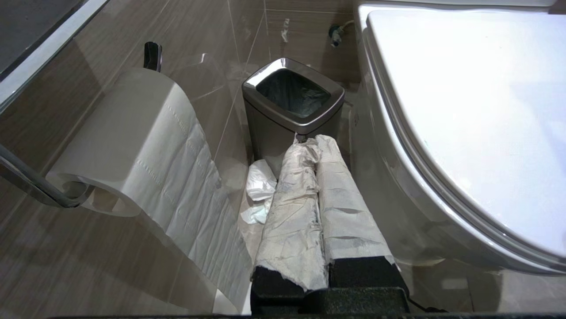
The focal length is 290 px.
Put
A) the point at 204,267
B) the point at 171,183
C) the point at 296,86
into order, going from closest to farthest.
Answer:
the point at 171,183
the point at 204,267
the point at 296,86

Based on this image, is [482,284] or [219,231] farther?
[482,284]

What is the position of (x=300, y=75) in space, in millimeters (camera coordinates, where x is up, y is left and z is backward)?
(223, -41, -738)

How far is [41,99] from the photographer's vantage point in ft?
0.748

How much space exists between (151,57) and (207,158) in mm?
112

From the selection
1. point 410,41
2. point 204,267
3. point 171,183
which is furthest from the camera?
point 410,41

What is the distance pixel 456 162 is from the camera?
37.6 cm

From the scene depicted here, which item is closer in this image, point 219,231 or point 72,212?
point 72,212

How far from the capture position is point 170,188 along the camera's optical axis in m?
0.249

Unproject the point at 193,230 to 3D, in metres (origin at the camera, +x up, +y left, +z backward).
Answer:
(-0.071, 0.094, -0.299)

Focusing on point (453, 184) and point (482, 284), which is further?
point (482, 284)

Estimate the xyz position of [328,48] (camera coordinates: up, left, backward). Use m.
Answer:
(0.411, -0.160, -1.036)

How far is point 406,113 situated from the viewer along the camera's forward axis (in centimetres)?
42.7

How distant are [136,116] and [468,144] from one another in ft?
1.321

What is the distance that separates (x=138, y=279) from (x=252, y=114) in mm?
455

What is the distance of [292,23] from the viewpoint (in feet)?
3.218

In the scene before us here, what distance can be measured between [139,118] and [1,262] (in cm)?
14.4

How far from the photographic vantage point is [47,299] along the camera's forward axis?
24.9 centimetres

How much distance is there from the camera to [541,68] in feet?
1.543

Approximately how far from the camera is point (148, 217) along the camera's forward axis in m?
0.222

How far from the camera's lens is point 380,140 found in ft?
1.591

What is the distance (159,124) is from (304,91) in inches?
22.53

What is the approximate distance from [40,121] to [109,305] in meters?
0.221
